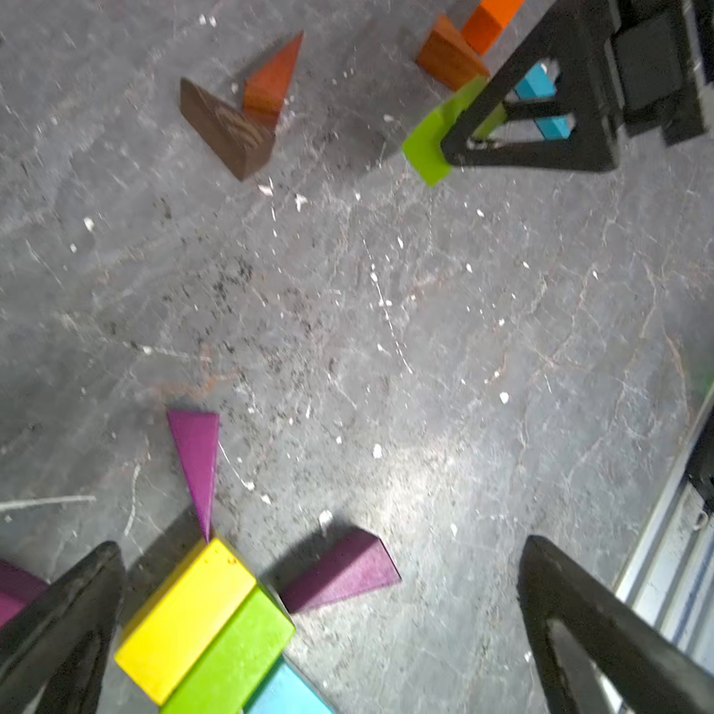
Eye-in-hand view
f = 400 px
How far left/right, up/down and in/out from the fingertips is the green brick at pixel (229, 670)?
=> Left by 4.2 cm, down by 12.1 cm, forward by 3.7 cm
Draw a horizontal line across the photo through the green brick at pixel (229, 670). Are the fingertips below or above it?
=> Above
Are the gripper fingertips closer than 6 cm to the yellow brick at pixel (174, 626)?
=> Nope
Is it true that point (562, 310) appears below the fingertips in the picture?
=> Nope
